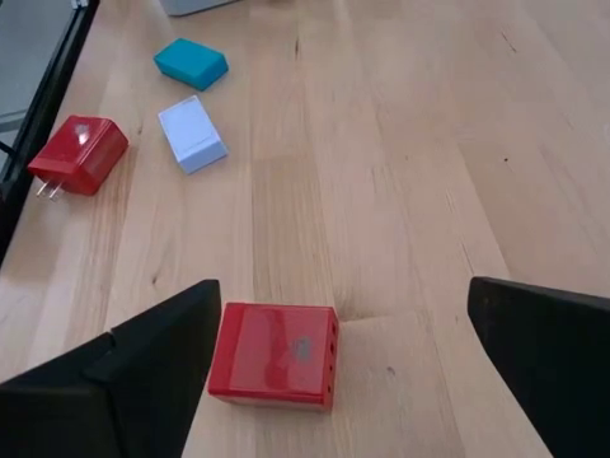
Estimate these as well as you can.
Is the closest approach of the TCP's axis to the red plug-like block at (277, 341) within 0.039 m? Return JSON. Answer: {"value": false}
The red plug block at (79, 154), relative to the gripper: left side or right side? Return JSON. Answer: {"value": "left"}
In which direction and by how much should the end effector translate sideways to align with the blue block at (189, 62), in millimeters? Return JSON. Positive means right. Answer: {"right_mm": -118}
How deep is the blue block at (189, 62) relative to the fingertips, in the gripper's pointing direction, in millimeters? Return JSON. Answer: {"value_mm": 290}
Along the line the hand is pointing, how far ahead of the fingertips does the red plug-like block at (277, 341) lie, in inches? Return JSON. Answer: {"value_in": 2.7}
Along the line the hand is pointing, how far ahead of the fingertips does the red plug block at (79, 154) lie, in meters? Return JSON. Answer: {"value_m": 0.203}
